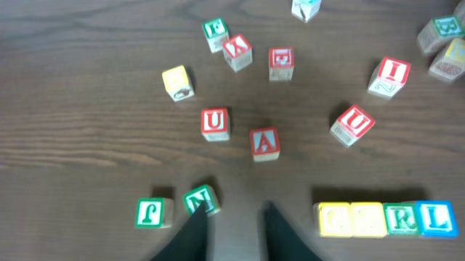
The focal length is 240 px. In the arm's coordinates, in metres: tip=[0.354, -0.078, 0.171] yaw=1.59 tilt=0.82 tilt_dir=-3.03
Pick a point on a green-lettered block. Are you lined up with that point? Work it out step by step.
Green-lettered block: pixel (399, 211)
Going straight down, the gripper lands at: (248, 218)
Gap right in the picture ≈ 0.146 m
Gap up in the picture ≈ 0.006 m
Picture right, in the arm's axes = (cos(yaw), sin(yaw)) = (cos(1.59), sin(1.59)) = (-0.019, 1.000)
Picture up, in the arm's axes = (-sin(yaw), cos(yaw)) = (-1.000, -0.019)
Move = gap right * picture right + gap up * picture up = 0.146 * (-0.019, 1.000) + 0.006 * (-1.000, -0.019) = (-0.009, 0.146) m
New position = tip + move = (0.354, -0.078) + (-0.009, 0.146) = (0.345, 0.068) m
Distance to move = sqrt((-0.009)^2 + 0.146^2) = 0.146 m
Lined up (within 0.02 m)? 0.146 >= 0.02, so no
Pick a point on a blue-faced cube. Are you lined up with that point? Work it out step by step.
Blue-faced cube: pixel (437, 217)
Going straight down, the gripper lands at: (248, 218)
Gap right in the picture ≈ 0.176 m
Gap up in the picture ≈ 0.001 m
Picture right, in the arm's axes = (cos(yaw), sin(yaw)) = (cos(1.59), sin(1.59)) = (-0.019, 1.000)
Picture up, in the arm's axes = (-sin(yaw), cos(yaw)) = (-1.000, -0.019)
Move = gap right * picture right + gap up * picture up = 0.176 * (-0.019, 1.000) + 0.001 * (-1.000, -0.019) = (-0.004, 0.176) m
New position = tip + move = (0.354, -0.078) + (-0.004, 0.176) = (0.350, 0.098) m
Distance to move = sqrt((-0.004)^2 + 0.176^2) = 0.176 m
Lined up (within 0.02 m)? 0.176 >= 0.02, so no
